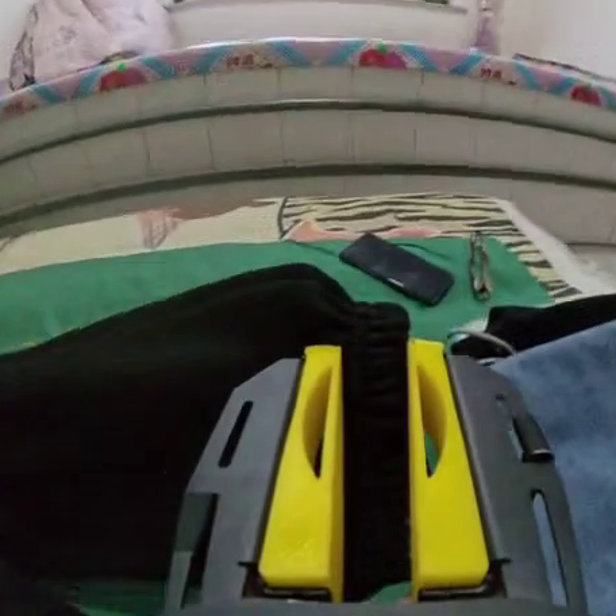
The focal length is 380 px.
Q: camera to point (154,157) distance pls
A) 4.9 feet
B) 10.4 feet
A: A
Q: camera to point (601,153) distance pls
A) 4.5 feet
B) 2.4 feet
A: A
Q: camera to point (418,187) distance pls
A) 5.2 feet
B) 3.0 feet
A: A
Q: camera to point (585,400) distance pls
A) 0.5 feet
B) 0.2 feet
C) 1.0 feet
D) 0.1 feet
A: C
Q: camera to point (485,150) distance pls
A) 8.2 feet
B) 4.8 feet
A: B
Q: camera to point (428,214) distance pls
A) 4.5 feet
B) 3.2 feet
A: B
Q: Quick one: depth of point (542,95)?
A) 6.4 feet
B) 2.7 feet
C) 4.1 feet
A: C
